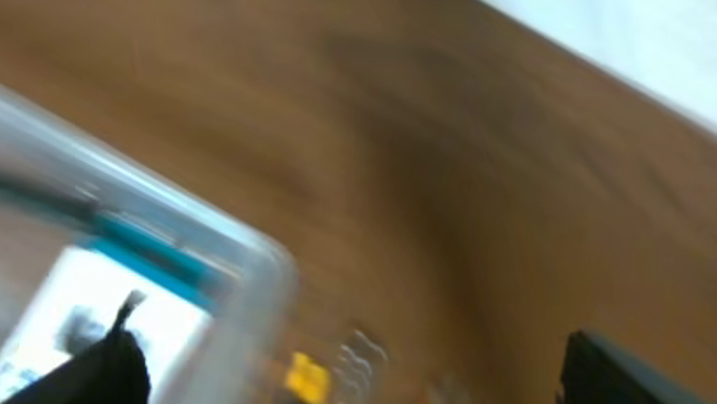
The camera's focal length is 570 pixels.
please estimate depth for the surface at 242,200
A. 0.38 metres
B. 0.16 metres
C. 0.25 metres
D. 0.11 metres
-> A
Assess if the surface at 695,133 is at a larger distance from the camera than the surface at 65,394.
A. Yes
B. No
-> A
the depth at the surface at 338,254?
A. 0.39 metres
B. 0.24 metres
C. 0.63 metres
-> A
